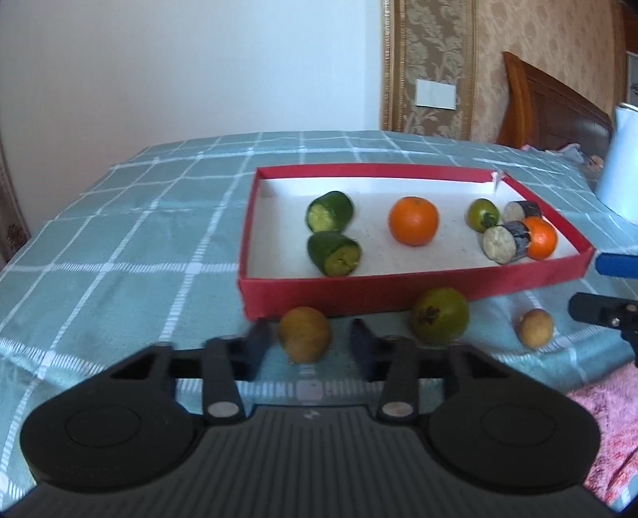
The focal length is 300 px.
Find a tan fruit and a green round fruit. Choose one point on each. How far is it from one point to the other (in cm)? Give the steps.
Tan fruit: at (304, 328), depth ≈ 14.2 cm
Green round fruit: at (483, 214), depth ≈ 24.4 cm
Gap in the image plane ≈ 18.1 cm
Depth gap = 24.4 - 14.2 = 10.2 cm
Total distance = sqrt(gap in the image plane^2 + depth gap^2) = sqrt(18.1^2 + 10.2^2) = 20.8 cm
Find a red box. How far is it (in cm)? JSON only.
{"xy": [269, 297], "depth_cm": 16.0}
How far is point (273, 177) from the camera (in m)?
0.306
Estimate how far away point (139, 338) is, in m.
0.159
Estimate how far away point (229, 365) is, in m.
0.081
